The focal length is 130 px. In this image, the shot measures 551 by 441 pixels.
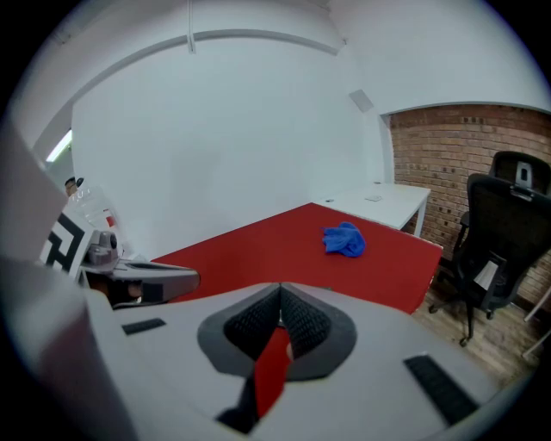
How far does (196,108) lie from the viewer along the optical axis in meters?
0.531

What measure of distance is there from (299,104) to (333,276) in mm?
1037

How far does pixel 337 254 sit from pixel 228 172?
68.6 centimetres

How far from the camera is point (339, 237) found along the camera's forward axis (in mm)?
429

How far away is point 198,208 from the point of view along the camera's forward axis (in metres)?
0.687

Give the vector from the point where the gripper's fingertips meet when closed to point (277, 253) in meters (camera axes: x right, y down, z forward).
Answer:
(0.003, 0.076, 0.376)

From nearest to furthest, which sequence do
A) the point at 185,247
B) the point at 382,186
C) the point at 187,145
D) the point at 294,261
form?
the point at 294,261
the point at 187,145
the point at 185,247
the point at 382,186

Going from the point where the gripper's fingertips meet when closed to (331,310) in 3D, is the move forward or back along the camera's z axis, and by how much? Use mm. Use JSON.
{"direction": "back", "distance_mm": 52}

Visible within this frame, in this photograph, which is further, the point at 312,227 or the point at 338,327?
the point at 312,227

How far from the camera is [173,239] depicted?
0.671 m

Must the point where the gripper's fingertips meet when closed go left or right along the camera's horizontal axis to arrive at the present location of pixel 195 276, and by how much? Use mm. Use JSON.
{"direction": "left", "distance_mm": 94}

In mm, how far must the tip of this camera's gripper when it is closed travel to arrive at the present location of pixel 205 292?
388

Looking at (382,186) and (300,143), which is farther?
(382,186)

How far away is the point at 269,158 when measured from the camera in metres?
0.765

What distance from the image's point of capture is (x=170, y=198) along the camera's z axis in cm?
61.3

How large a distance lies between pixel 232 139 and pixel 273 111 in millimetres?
322

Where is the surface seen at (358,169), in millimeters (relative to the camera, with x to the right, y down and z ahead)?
(738, -466, 1049)

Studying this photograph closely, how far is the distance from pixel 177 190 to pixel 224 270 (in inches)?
21.22

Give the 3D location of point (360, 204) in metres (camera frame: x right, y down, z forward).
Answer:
(0.500, -0.092, 0.720)

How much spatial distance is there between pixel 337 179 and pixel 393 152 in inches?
30.15

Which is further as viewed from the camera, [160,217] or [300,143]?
[300,143]

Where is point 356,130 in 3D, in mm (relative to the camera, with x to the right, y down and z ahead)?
(713, -814, 945)

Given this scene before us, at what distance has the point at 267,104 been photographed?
66.2 cm

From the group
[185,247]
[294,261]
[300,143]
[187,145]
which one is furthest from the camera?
[300,143]

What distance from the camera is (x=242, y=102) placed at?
61.0 cm

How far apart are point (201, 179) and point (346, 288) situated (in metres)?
0.816

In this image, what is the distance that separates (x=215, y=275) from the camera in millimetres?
432
